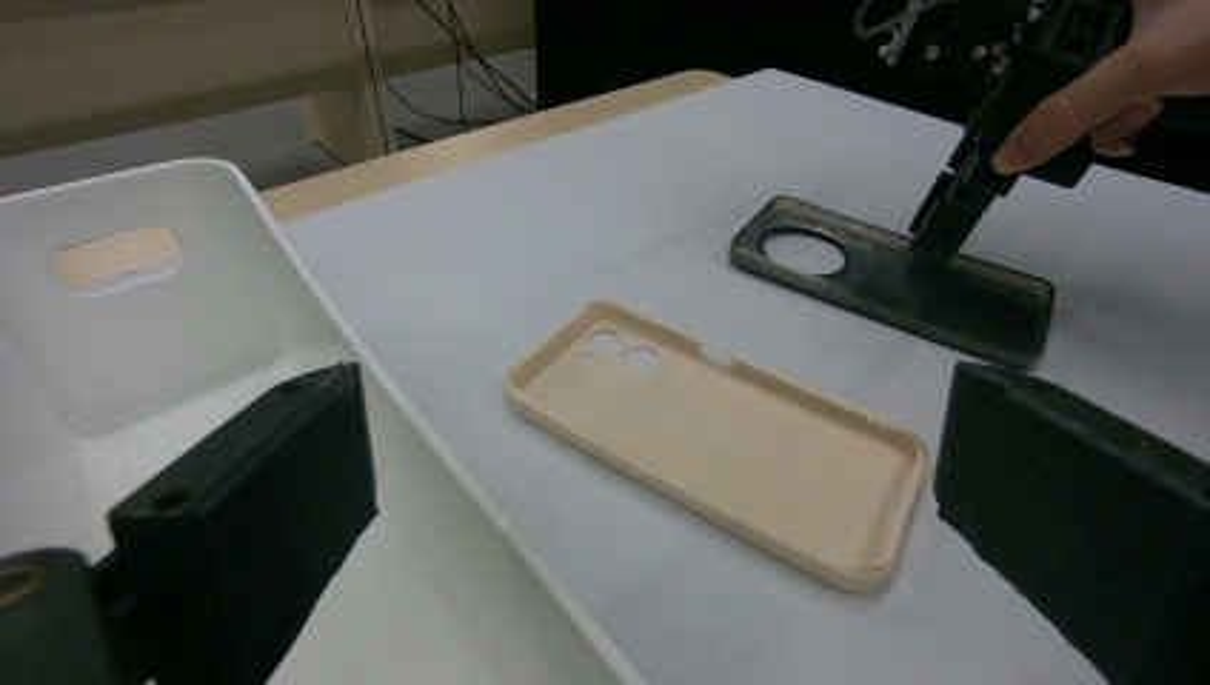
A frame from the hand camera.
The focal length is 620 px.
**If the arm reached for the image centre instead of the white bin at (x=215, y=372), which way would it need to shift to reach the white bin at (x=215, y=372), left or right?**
left

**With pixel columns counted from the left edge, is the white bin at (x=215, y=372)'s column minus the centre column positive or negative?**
negative

